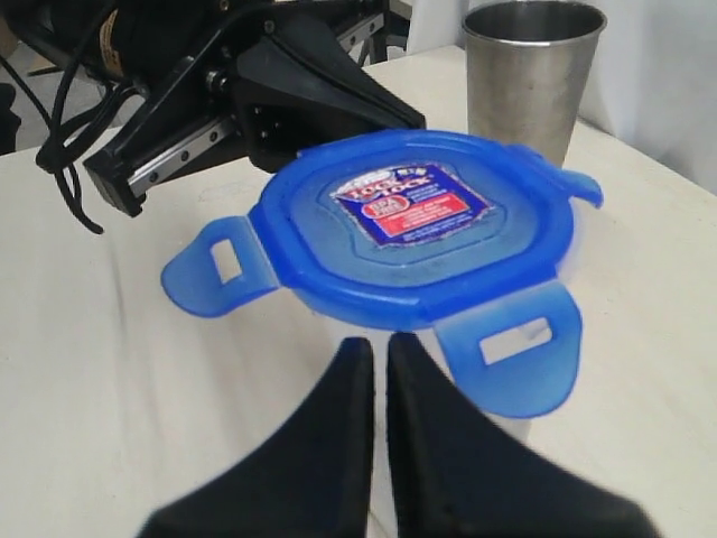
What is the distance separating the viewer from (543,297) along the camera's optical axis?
133 millimetres

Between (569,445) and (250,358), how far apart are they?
0.190 meters

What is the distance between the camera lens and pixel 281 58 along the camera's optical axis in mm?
238

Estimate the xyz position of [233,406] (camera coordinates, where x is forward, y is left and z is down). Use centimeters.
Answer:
(32.1, 7.2, 9.3)

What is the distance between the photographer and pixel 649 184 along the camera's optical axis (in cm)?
46.3

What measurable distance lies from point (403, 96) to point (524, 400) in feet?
1.800

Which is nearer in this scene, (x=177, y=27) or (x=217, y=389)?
(x=177, y=27)

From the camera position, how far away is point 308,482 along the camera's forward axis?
0.203ft

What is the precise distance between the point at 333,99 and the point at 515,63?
0.502 ft

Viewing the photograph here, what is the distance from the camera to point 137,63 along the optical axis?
0.268 metres

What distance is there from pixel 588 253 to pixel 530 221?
0.907 feet

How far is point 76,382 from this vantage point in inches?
13.48

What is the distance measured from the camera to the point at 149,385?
33.7 centimetres

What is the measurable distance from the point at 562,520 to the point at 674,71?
1.594 ft

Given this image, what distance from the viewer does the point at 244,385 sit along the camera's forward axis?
33.2 cm

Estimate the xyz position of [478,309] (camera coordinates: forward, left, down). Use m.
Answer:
(0.131, -0.029, 0.015)

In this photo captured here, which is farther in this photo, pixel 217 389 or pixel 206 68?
pixel 217 389

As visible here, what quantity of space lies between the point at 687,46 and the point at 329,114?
34.2cm

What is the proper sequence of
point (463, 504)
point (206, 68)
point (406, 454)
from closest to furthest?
1. point (463, 504)
2. point (406, 454)
3. point (206, 68)

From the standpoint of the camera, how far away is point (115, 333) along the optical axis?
1.224 ft

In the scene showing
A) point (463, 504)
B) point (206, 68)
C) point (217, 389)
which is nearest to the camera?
point (463, 504)

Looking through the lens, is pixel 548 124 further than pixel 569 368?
Yes

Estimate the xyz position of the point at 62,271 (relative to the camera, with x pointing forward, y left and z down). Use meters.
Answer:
(0.429, 0.227, 0.020)
